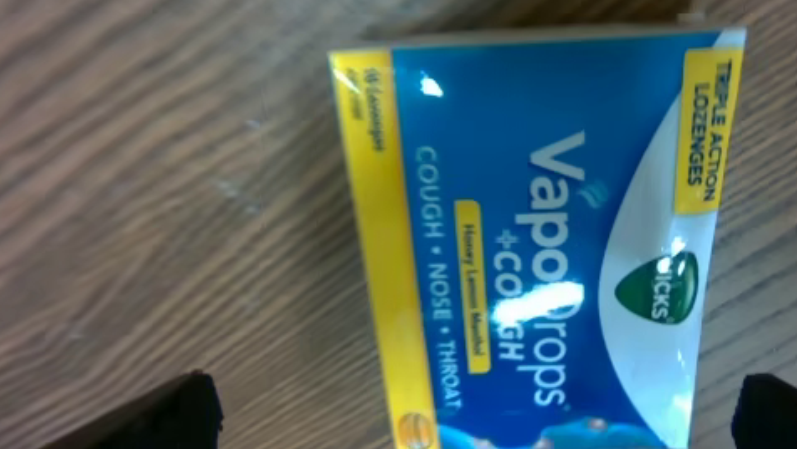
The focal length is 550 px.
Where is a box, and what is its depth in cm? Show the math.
Pixel: (538, 139)
Endpoints: (362, 246), (712, 237)
Size in pixels = √((712 − 362)² + (246 − 237)²) = 350 px
Physical size ≈ 7.7 cm
Distance = focal length × physical size ÷ size in pixels = 550 × 7.7 ÷ 350 = 12.1 cm
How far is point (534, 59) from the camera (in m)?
0.104
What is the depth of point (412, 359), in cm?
13.6
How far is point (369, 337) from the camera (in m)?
0.167
